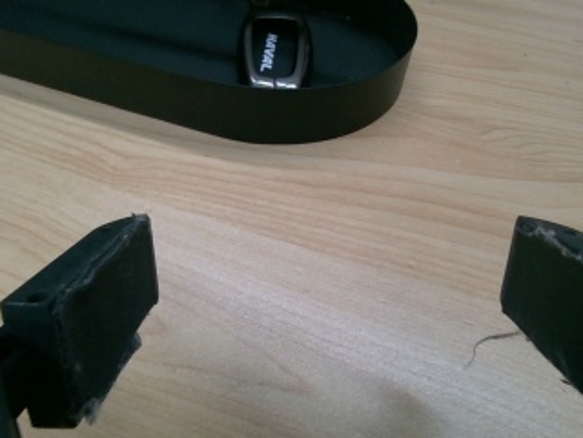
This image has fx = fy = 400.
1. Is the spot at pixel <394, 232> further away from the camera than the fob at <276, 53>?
no
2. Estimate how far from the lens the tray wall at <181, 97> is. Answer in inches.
The camera is 7.2 in from the tray wall at <181, 97>.
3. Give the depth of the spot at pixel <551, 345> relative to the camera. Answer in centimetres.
The spot at pixel <551, 345> sits about 7.6 cm away.
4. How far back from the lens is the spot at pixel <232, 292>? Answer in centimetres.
Estimated at 13.9 cm.
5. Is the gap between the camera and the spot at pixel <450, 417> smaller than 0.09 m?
no
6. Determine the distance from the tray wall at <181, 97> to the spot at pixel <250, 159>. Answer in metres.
About 0.043 m, straight-line.
